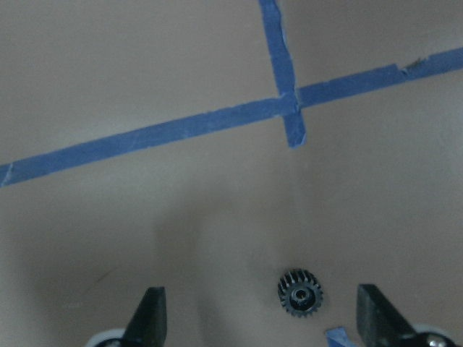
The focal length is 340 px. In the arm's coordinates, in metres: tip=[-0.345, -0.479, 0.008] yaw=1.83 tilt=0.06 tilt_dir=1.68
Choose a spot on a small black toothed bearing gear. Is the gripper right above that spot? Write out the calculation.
Small black toothed bearing gear: at (299, 289)
Going straight down, the gripper lands at: (255, 280)
Offset right in the image ≈ 0.022 m
Offset up in the image ≈ -0.004 m
Image right, in the arm's axes = (cos(yaw), sin(yaw)) = (cos(1.83), sin(1.83)) = (-0.256, 0.967)
Image up, in the arm's axes = (-sin(yaw), cos(yaw)) = (-0.967, -0.256)
Move = offset right × image right + offset up × image up = 0.022 × (-0.256, 0.967) + (-0.004) × (-0.967, -0.256) = (-0.002, 0.022) m
New position = tip + move = (-0.345, -0.479) + (-0.002, 0.022) = (-0.347, -0.457) m
Length of the move = √((-0.002)² + 0.022²) = 0.022 m
Lined up (within 0.02 m)? 0.022 ≥ 0.02, so no
